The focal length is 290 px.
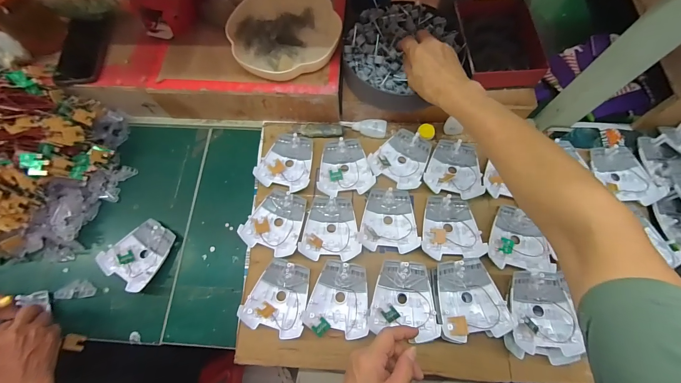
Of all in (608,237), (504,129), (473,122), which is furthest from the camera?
(473,122)

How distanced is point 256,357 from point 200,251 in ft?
0.659

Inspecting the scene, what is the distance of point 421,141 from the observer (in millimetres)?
540

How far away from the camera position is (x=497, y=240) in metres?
0.477

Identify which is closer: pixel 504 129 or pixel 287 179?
pixel 504 129

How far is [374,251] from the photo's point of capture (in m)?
0.485

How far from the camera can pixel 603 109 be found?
1.846ft

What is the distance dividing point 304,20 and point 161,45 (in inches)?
10.84

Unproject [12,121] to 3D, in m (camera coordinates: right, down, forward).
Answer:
(-0.528, -0.113, 0.466)

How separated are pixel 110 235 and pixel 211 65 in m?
0.371

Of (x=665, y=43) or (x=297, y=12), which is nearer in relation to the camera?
(x=665, y=43)

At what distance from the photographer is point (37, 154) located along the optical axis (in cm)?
47.8

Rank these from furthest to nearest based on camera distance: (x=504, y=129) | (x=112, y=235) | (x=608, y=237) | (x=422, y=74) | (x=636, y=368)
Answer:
1. (x=112, y=235)
2. (x=422, y=74)
3. (x=504, y=129)
4. (x=608, y=237)
5. (x=636, y=368)

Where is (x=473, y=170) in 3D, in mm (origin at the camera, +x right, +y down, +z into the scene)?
(238, -38, 519)

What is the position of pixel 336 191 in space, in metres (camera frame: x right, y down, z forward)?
(-0.007, 0.000, 0.522)

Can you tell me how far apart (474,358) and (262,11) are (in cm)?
69.5

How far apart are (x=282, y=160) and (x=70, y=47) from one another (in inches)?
18.93

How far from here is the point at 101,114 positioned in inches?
22.08

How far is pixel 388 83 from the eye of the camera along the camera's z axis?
1.624 feet

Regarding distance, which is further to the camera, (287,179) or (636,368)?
(287,179)

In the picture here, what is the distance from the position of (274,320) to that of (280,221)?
0.524ft

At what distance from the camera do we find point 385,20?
515mm

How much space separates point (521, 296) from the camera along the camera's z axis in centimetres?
43.2
